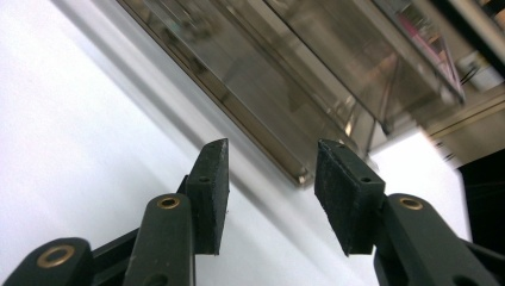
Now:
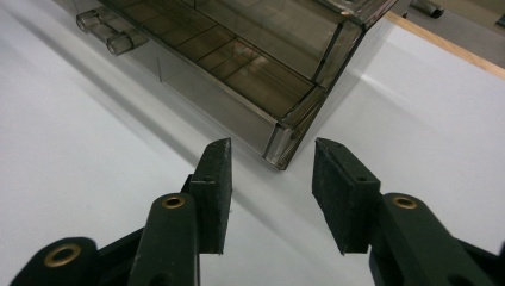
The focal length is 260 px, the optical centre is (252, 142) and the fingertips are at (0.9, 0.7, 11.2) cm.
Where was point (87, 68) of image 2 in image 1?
[91, 30]
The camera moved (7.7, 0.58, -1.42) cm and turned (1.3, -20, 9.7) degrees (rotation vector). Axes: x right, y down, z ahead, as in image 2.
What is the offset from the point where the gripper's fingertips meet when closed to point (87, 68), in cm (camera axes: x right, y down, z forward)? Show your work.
Same point in image 1: (91, 30)
Lens distortion: small
With the camera's turn undone = (91, 30) rotated by (-1.3, 20, -9.7) degrees = (185, 69)
Parallax in x = 185 - 87 = 98 px
Pixels from centre = 185 - 252 = -67 px
Depth = (focal length · move right - pixels from centre · move ahead) / parallax = (260 · 7.7 - (-67) · (-1.42)) / 98 = (2002 - 95.14) / 98 = 1906.86 / 98 = 19.5 cm
Right of the camera = (x - centre x) · depth / focal length = (87 - 252) · 19.5 / 260 = -12.4 cm
Down from the camera = (y - centre y) · depth / focal length = (68 - 142) · 19.5 / 260 = -5.5 cm
From the fingertips = (right, down, depth) - fingertips = (-12.4, -5.5, 19.5) - (0.9, 0.7, 11.2) = (-13.3, -6.2, 8.3) cm
Between the fingers? no
